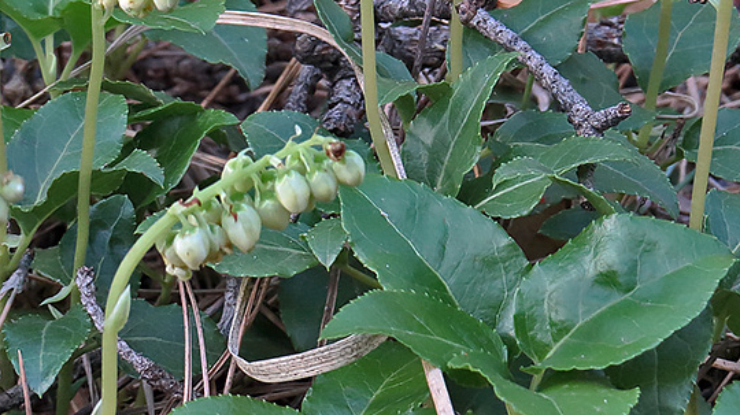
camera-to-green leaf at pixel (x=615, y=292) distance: 0.306 m
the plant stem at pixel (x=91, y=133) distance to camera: 0.324 m
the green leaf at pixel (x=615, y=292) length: 0.036 m
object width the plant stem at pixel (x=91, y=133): 0.002 m
